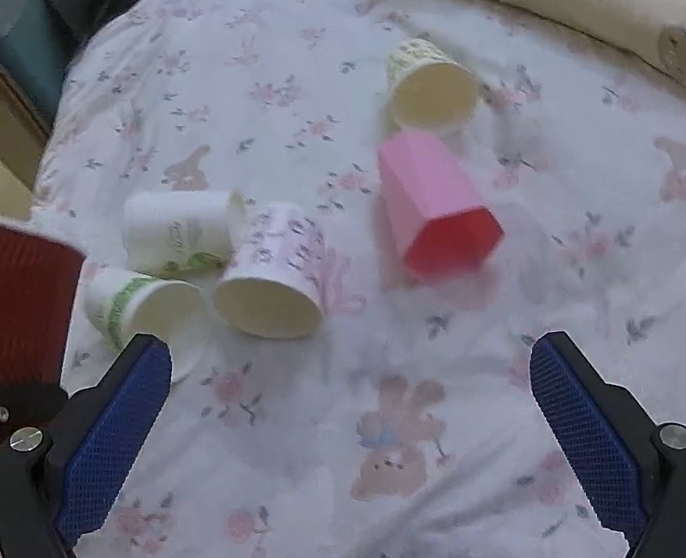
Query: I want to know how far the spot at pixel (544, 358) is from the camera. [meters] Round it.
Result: About 0.11 m
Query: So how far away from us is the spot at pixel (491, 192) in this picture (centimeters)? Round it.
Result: About 33 cm
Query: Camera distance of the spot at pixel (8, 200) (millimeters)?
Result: About 1422 mm
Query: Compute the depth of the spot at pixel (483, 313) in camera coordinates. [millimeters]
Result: About 291 mm
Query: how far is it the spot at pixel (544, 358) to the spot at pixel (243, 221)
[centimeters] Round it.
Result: About 28 cm
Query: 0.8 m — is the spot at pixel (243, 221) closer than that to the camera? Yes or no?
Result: Yes
